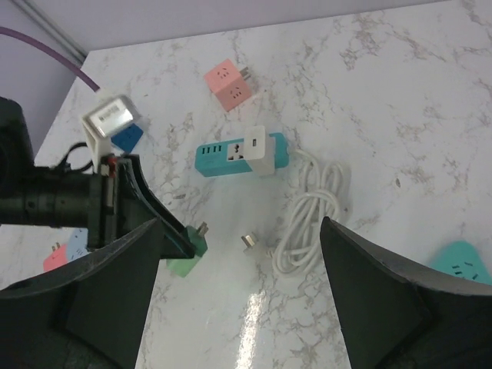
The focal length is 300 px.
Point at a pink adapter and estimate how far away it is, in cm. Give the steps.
Location: (226, 81)
Endpoints: (219, 64), (244, 100)
Span in the image = √((244 − 219)² + (100 − 64)²) = 44 px
Real span ≈ 7.9 cm
Distance = focal length × real span / span in the image = 300 × 7.9 / 44 = 53.9 cm
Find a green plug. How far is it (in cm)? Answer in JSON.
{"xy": [180, 267], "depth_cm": 33.0}
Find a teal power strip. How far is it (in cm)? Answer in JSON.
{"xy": [219, 157], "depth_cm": 50.8}
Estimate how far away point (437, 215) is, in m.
0.385
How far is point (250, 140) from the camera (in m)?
0.431
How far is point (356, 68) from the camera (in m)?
0.518
